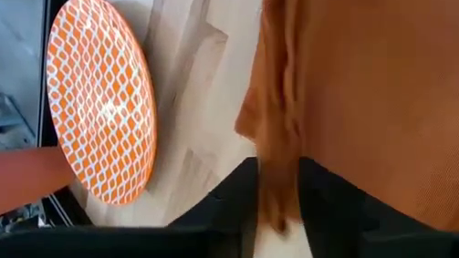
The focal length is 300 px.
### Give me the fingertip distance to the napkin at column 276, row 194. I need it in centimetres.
approx. 1.3 cm

